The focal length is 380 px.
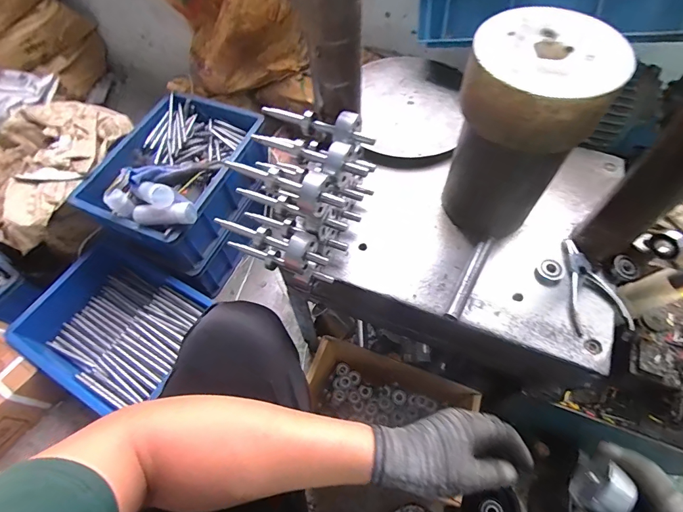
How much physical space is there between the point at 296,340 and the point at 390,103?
59.7 cm

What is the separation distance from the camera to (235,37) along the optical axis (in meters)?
0.948

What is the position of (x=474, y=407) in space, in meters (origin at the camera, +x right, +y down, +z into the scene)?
(0.240, 0.274, 0.685)

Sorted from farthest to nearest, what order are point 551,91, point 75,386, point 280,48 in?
1. point 280,48
2. point 75,386
3. point 551,91

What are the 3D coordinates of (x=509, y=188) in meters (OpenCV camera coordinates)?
(0.207, -0.083, 0.465)

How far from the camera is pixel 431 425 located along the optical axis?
1.312 feet

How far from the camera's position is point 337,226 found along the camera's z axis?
48.3 cm

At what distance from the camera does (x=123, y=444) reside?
335mm

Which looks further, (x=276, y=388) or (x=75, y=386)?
(x=75, y=386)

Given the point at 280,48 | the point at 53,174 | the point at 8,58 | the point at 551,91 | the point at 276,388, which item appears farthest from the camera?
the point at 8,58

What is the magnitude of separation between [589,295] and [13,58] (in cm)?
167.6

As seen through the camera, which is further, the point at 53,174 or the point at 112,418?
the point at 53,174

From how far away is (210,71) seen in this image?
40.84 inches

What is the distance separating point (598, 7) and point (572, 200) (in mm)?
283

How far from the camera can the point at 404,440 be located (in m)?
0.387

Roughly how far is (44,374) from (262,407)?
0.714 meters

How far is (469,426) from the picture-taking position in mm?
388

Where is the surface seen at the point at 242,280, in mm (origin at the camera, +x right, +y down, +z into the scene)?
(-273, 68, 1046)

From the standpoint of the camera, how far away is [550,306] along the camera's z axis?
51.1 centimetres

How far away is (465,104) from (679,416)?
521 mm

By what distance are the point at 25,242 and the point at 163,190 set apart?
377mm

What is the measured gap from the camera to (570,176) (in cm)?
61.4

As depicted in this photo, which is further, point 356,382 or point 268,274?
point 268,274
